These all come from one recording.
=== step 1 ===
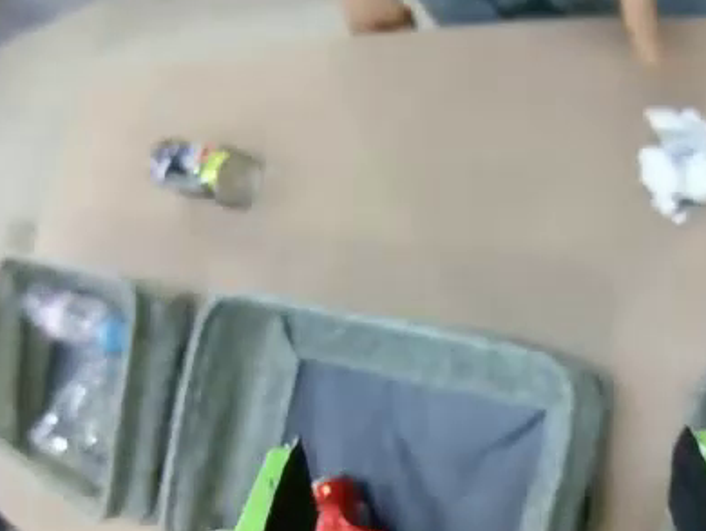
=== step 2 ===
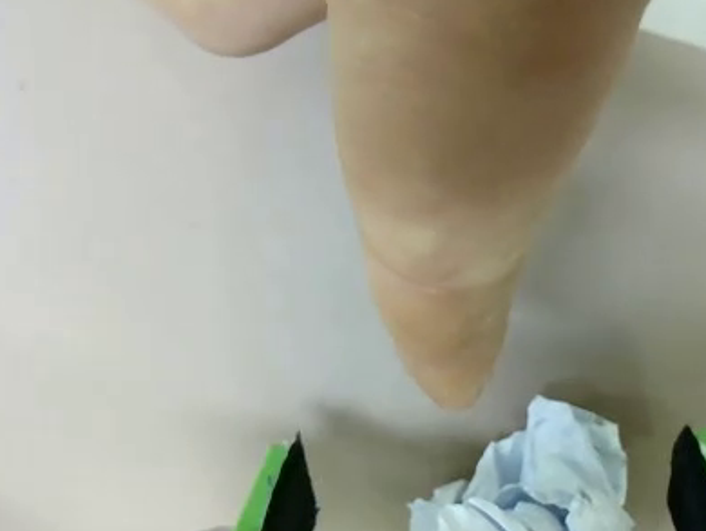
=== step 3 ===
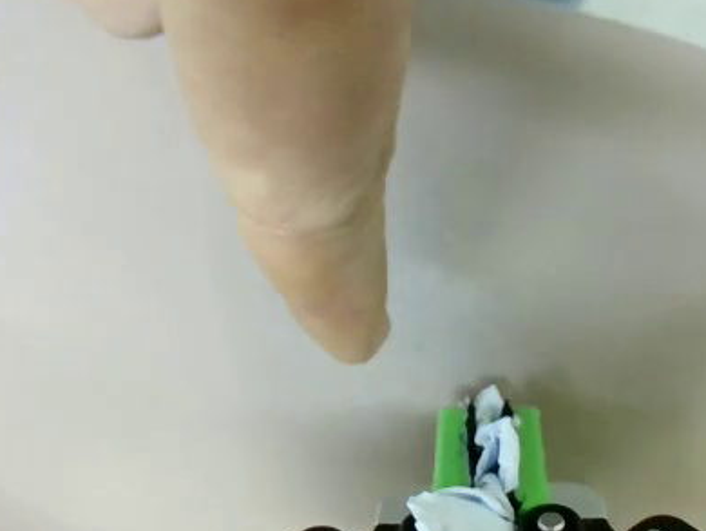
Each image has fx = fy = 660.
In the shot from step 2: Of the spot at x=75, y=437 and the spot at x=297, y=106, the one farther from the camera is the spot at x=75, y=437.
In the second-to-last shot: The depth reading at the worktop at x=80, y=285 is 17.5 centimeters.
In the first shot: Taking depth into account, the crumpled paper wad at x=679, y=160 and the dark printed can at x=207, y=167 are 38.9 centimeters apart.
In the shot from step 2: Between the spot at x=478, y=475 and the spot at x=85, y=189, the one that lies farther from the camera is the spot at x=85, y=189.
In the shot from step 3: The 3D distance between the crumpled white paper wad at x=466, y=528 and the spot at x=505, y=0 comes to 11.5 centimeters.
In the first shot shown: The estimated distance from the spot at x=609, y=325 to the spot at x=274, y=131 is 35.8 centimeters.
